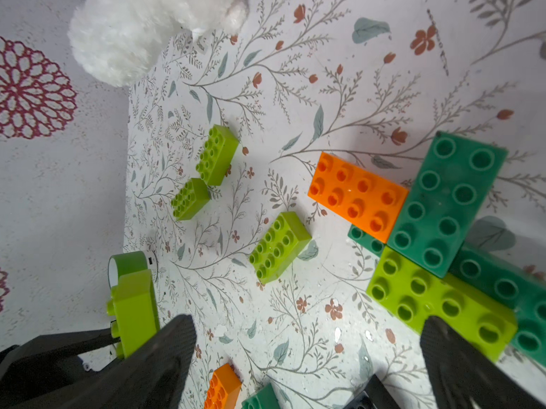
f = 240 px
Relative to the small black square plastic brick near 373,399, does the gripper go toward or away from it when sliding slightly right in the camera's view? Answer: Toward.
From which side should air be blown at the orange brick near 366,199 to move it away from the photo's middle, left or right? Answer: Left.
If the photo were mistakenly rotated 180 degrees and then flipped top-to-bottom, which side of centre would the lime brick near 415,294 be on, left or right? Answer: Left.
